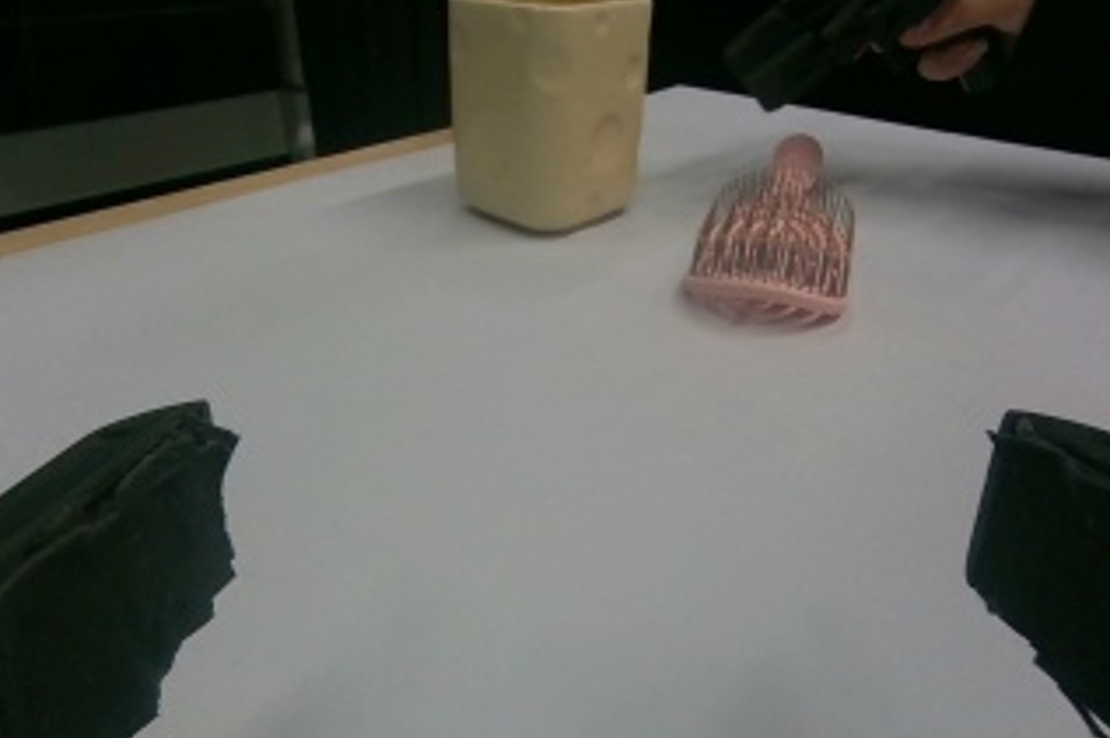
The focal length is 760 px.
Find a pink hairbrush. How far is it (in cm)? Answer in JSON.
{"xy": [768, 271], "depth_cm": 32.6}
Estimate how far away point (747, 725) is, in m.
0.17
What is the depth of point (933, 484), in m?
0.24
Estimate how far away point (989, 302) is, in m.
0.35
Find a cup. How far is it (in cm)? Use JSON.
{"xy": [547, 43], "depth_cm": 35.3}
